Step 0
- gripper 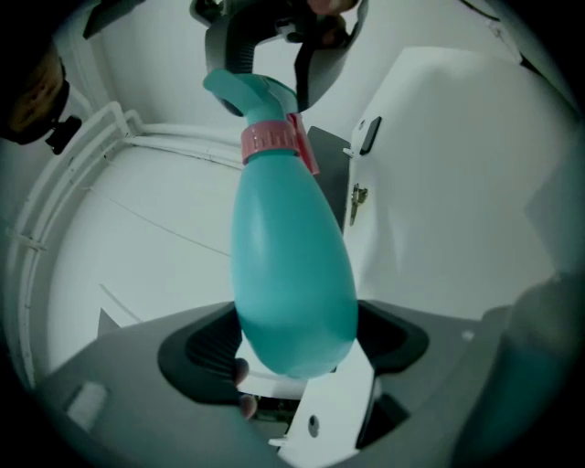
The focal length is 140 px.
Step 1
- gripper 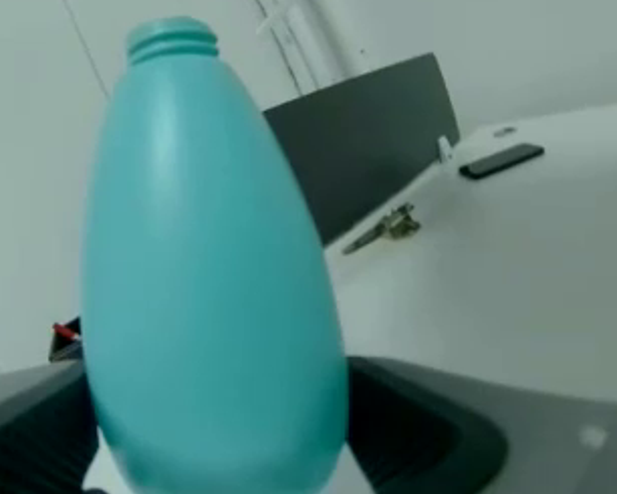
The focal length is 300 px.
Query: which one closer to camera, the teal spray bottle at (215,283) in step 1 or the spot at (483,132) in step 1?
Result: teal spray bottle at (215,283) in step 1
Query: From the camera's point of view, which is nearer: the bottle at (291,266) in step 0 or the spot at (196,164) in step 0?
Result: bottle at (291,266) in step 0
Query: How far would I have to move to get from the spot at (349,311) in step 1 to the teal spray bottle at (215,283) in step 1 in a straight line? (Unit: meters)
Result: 0.333
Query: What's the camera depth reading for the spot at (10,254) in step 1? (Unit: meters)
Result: 0.369
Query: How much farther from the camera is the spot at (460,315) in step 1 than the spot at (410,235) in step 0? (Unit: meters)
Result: 0.107
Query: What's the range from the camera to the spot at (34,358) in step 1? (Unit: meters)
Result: 0.409
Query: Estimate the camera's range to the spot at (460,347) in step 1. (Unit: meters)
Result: 0.274
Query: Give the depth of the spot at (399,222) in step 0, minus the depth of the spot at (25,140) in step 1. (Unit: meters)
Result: -0.128
